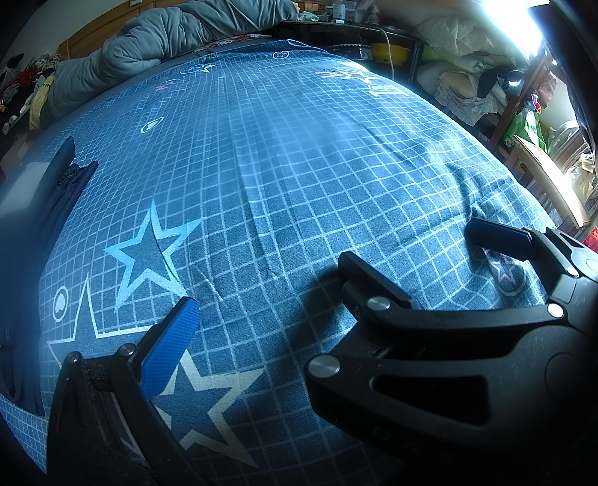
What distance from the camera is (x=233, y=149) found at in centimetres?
24.1

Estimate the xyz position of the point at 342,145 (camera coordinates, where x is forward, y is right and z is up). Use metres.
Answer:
(0.232, 0.064, 0.122)

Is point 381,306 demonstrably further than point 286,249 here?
No

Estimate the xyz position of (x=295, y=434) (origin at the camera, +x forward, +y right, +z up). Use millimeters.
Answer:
(110, 6, -109)

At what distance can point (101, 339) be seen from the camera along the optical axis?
135 millimetres

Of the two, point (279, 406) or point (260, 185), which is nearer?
point (279, 406)

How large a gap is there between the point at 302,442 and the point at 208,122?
382 mm

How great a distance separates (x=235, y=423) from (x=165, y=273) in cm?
12.2

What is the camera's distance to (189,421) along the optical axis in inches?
4.47

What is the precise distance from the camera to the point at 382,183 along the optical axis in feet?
0.65

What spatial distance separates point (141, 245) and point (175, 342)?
12.0cm

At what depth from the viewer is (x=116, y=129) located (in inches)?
13.97

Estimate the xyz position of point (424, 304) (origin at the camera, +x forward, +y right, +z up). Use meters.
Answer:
(0.138, 0.097, -0.034)

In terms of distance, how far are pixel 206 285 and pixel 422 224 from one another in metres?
0.18

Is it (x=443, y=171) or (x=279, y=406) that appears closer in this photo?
(x=279, y=406)

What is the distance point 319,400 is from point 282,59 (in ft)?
2.35

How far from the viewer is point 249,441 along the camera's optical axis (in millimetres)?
108

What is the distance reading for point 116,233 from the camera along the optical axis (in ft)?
0.63

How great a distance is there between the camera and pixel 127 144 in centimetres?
30.1

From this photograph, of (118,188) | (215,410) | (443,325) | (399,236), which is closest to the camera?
(443,325)

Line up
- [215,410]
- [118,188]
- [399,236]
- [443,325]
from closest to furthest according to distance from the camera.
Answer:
[443,325]
[215,410]
[399,236]
[118,188]

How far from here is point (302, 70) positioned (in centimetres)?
39.9

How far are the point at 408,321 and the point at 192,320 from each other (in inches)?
4.51
